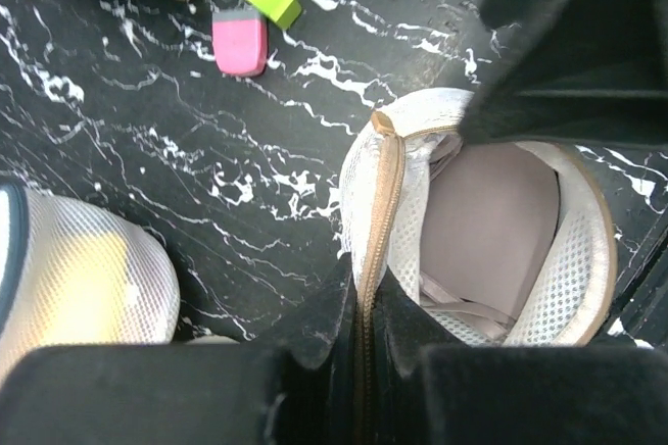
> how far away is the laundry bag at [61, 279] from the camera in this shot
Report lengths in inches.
Roughly 12.6 in.
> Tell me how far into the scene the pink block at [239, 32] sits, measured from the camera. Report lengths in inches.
Roughly 14.6 in.
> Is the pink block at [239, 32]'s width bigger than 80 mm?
Nope.
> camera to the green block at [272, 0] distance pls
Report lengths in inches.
Roughly 14.7 in.
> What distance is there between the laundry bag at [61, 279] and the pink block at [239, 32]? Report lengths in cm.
Roughly 23.7 cm.
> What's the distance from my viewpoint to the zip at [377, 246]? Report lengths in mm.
Roughly 112 mm.
